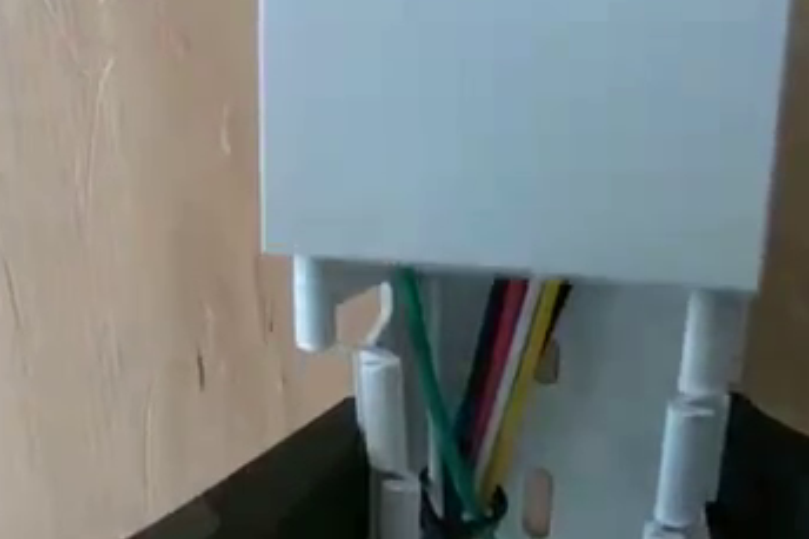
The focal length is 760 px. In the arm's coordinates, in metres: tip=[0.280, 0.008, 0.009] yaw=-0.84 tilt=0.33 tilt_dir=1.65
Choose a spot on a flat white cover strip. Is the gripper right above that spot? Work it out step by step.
Flat white cover strip: pixel (525, 71)
Spot straight below the gripper: (533, 433)
Offset right in the picture ≈ 0.006 m
Offset up in the picture ≈ 0.046 m
Picture right, in the arm's axes = (cos(yaw), sin(yaw)) = (cos(-0.84), sin(-0.84)) = (0.667, -0.745)
Picture up, in the arm's axes = (-sin(yaw), cos(yaw)) = (0.745, 0.667)
Move = offset right × picture right + offset up × picture up = 0.006 × (0.667, -0.745) + 0.046 × (0.745, 0.667) = (0.038, 0.026) m
Target = tip + move = (0.280, 0.008) + (0.038, 0.026) = (0.318, 0.034) m
Length of the move = √(0.038² + 0.026²) = 0.046 m
Lined up (within 0.02 m)? 0.046 ≥ 0.02, so no
